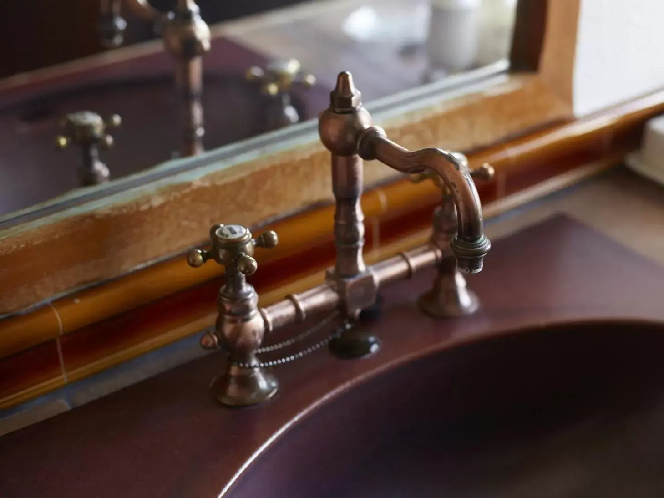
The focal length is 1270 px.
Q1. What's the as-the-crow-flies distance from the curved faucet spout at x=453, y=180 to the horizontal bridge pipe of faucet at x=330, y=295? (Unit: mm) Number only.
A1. 166

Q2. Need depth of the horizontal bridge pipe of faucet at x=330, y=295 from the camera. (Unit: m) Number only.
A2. 0.931

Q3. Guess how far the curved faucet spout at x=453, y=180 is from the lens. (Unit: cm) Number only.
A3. 80.7

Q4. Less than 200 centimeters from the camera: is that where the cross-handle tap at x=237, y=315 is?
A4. yes

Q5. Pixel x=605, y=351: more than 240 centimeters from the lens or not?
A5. no

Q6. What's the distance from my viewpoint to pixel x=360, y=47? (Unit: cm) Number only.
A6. 121.9

